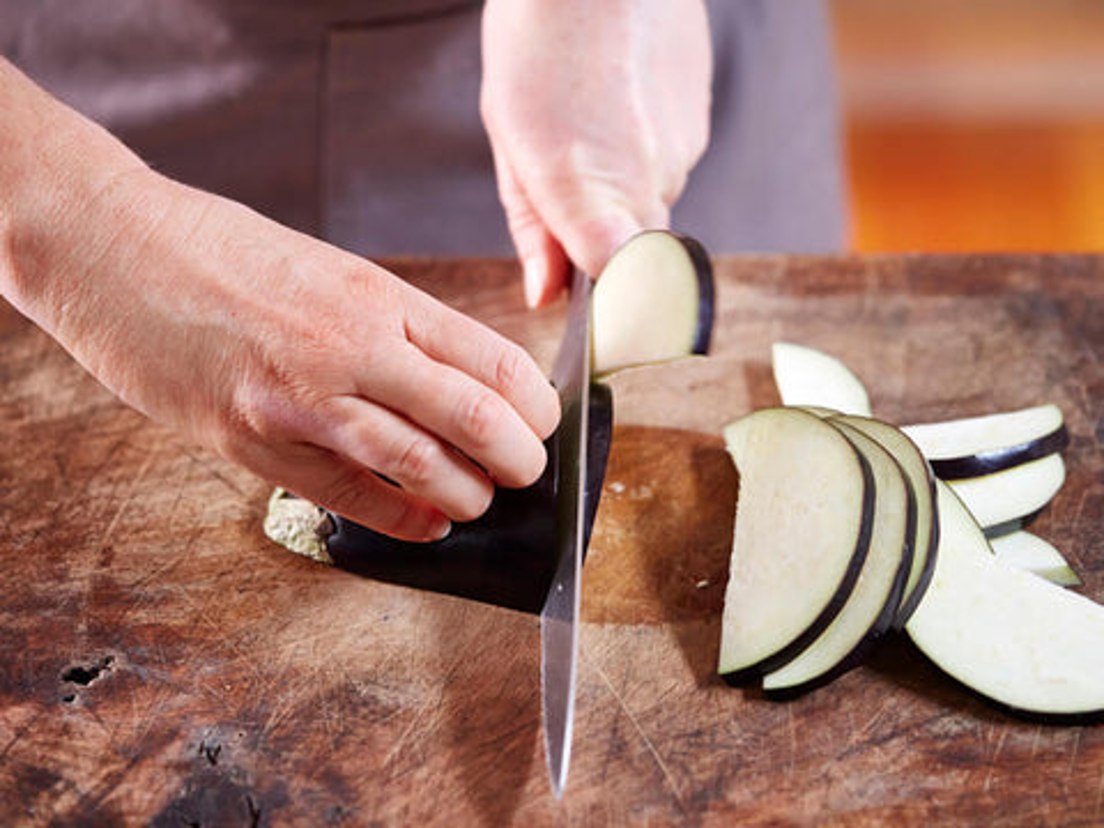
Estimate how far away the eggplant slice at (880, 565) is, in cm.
69.1
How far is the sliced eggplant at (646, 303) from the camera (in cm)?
81.0
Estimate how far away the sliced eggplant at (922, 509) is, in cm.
70.7
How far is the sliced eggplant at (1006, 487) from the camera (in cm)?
75.4
